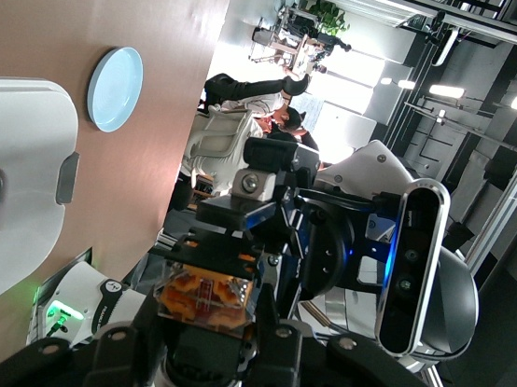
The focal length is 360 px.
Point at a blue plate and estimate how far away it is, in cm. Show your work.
Position in the image: (116, 81)
Endpoints: (106, 131), (123, 47)
Apparent size = sqrt((123 - 106)^2 + (131 - 47)^2) = 86 px
Real size ≈ 18.1 cm
Depth = focal length * real size / apparent size = 360 * 18.1 / 86 = 75.8 cm
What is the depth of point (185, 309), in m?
0.125
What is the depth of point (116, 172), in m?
0.935
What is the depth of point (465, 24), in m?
1.093
